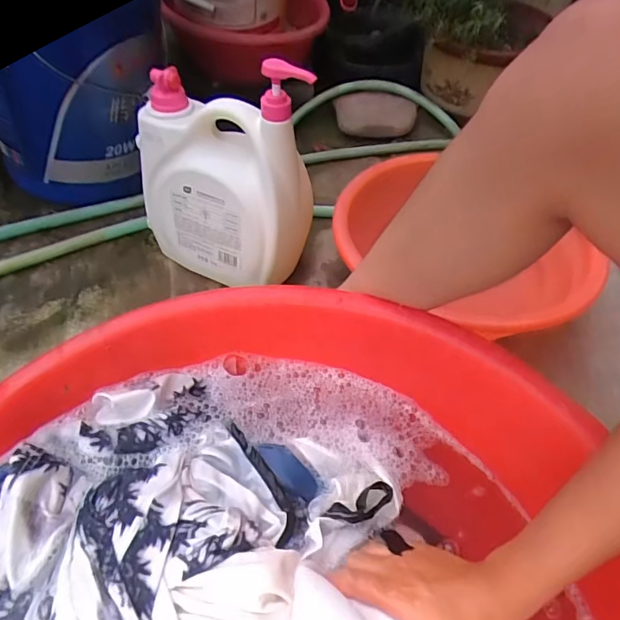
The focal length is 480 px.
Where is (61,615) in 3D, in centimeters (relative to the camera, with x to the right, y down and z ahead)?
(-16.9, 20.7, 32.7)

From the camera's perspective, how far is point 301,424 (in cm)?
46.7

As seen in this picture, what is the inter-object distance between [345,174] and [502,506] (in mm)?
706

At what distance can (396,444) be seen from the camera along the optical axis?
18.43 inches

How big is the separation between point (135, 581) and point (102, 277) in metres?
0.530

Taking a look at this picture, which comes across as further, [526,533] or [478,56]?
[478,56]

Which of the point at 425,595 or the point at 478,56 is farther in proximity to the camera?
the point at 478,56

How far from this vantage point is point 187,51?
1045mm

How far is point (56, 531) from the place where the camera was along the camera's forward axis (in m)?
0.371

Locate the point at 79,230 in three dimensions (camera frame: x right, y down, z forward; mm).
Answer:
(-394, -137, 820)

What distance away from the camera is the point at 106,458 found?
40.9 cm

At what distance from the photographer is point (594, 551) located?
0.309 m

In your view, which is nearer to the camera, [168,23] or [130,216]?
[130,216]

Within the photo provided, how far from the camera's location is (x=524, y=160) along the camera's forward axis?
0.917ft

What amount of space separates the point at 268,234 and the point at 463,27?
522 mm

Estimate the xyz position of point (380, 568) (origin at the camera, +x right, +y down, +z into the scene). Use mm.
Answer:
(55, 202, 377)

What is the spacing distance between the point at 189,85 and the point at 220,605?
1.117 meters

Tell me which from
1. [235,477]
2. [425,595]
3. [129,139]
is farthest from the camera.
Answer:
[129,139]

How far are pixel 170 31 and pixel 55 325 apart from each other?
2.349 ft

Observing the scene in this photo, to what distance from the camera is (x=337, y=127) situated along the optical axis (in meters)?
1.027

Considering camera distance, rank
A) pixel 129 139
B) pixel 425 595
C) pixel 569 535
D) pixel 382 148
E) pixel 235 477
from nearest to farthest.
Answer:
pixel 569 535
pixel 425 595
pixel 235 477
pixel 129 139
pixel 382 148

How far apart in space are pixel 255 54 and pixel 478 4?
44.1 centimetres

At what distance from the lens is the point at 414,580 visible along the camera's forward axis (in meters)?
0.359
